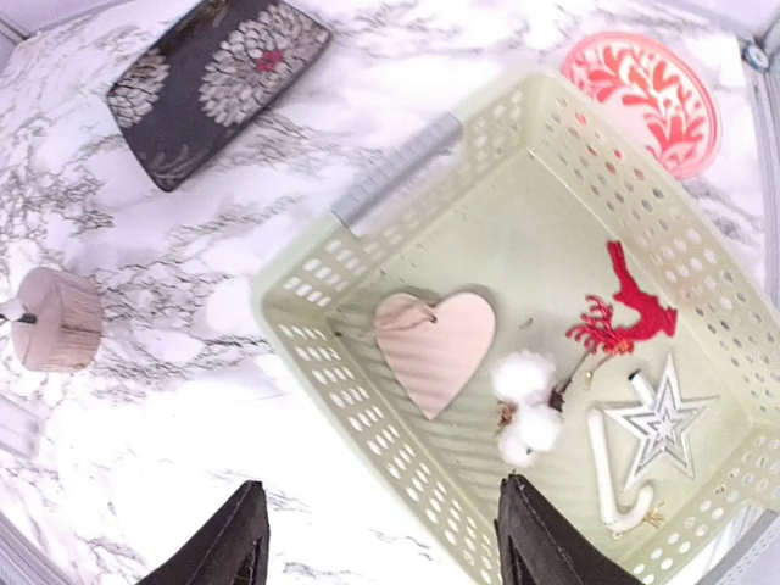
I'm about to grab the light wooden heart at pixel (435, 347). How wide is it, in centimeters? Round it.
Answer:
~7 centimeters
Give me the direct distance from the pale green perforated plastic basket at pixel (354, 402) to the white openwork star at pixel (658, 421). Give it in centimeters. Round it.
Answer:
~20 centimeters
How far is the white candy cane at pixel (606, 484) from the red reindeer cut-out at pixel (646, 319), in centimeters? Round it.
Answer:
~11 centimeters
